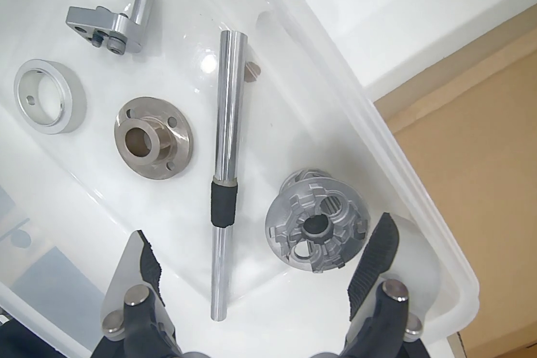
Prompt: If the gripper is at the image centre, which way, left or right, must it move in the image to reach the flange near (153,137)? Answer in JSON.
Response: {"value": "left"}

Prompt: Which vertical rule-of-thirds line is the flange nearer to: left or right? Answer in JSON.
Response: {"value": "left"}

